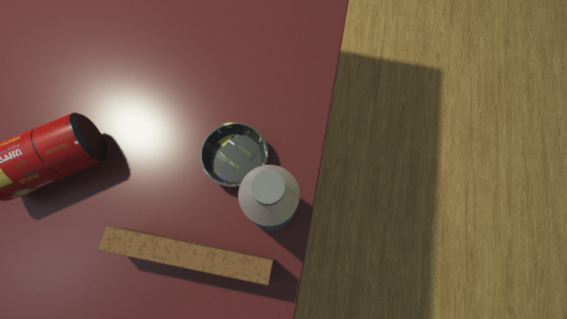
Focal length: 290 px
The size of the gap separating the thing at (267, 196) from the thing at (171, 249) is 0.03 m.
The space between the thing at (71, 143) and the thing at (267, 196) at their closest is 0.19 m.
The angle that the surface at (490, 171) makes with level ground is 0°.
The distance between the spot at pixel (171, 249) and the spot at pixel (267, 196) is 0.14 m.
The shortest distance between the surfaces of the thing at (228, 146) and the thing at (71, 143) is 0.12 m.
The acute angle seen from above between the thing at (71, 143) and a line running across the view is 27°.
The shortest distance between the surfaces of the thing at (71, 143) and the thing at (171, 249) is 0.09 m.
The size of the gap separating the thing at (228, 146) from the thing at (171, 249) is 0.07 m.
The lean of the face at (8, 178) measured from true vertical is 43°.
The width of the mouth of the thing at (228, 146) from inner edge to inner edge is 0.08 m.
